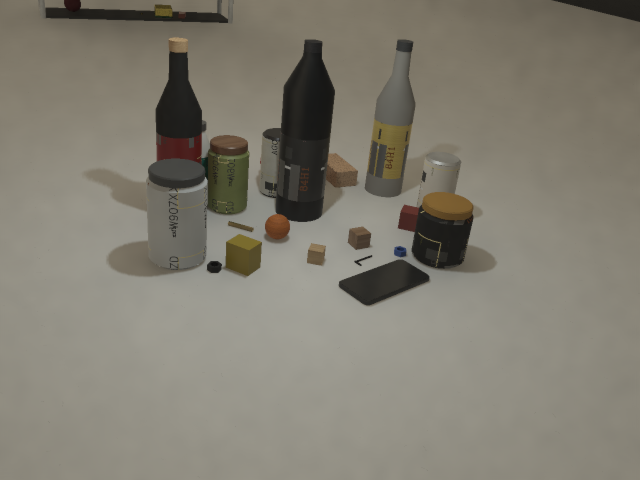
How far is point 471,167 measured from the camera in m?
1.506

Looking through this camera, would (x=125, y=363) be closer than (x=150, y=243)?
Yes

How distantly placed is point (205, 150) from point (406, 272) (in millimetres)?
425

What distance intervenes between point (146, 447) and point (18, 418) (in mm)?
145

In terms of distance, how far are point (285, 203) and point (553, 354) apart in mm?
522

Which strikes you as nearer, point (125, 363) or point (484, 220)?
point (125, 363)

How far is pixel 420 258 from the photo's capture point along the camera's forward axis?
1067 mm

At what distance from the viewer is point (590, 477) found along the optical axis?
2.265 ft

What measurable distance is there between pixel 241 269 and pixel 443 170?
0.420m

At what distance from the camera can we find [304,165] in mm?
1118

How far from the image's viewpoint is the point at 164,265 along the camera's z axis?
0.974 meters

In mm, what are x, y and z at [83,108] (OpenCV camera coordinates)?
(-594, -330, 1620)

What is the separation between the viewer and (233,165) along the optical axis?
1.120 meters

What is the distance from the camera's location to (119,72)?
195.2 cm

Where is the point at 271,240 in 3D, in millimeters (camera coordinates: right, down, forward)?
(-82, 1, 1096)

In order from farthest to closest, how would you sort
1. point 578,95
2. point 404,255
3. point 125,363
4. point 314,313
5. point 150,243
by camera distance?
point 578,95 > point 404,255 > point 150,243 > point 314,313 > point 125,363

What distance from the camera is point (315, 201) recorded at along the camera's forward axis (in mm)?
1161

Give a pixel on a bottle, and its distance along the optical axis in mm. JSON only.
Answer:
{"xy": [392, 128], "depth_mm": 1237}
